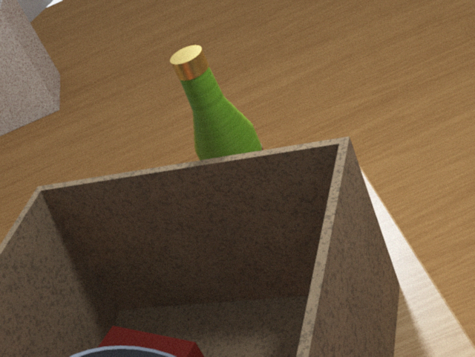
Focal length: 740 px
Give me the depth of point 46,291. Give it in cm. A rough figure will do. Tell me briefly.
Answer: Somewhere near 67 centimetres.
Find the distance between point 119,256 and the camera. Give it in cm. A rough figure will do. Tell me briefly.
Answer: 72 centimetres, roughly.
Point 148,66 vs point 0,225: how much deeper into the scene is the first? Give it in cm. A rough figure will do. Tell me briefly.
Answer: by 66 centimetres
What's the 3D distance point 46,291 to point 85,197? Give it in cm. A rough figure will do. Tell me briefly.
Answer: ~9 centimetres
need distance point 0,225 to point 119,256
Give it in cm. A rough figure will do. Tell me briefly.
Answer: Best guess: 231 centimetres.
the depth at point 383,320? Give it in cm. A rough figure will do. Tell me briefly.
Answer: Estimated at 60 centimetres.
Tell me the distance between the camera and point 85,197. Give it in cm. A rough figure will do. Tell me briefly.
Answer: Its depth is about 68 centimetres.
